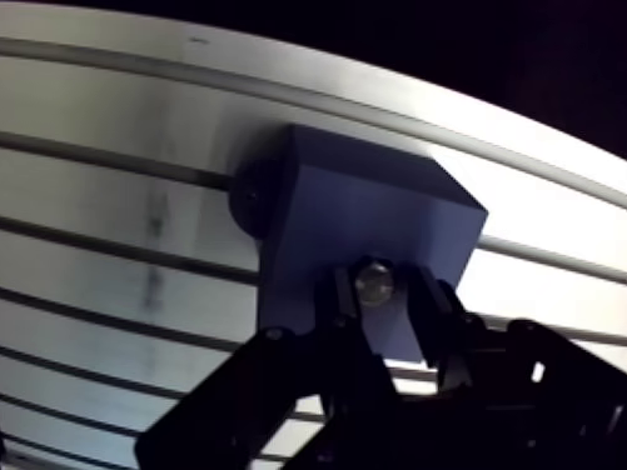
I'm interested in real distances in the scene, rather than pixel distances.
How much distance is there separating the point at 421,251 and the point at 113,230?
0.159 m

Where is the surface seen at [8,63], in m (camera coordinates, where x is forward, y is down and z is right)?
(0.196, -0.088, -0.154)

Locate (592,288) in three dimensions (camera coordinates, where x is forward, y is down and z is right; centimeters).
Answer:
(28.3, 3.5, 18.8)

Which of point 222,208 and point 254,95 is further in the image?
point 222,208

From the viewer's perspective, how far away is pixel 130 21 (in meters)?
0.197

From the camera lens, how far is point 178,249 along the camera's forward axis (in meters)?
0.248

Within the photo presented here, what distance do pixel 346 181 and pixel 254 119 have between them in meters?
0.077

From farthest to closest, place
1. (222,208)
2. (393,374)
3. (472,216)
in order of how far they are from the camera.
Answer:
(393,374) > (222,208) > (472,216)

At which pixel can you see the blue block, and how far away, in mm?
(371, 219), 172 mm

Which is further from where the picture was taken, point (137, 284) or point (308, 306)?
point (137, 284)

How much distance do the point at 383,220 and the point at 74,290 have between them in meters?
0.187

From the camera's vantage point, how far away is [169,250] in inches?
9.75

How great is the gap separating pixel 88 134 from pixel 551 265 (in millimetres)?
276

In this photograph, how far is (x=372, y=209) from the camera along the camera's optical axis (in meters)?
0.171

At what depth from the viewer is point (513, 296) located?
0.279m

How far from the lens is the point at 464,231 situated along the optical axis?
0.178 metres

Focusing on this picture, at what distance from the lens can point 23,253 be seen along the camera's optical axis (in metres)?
0.242

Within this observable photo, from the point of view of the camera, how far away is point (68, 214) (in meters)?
0.234
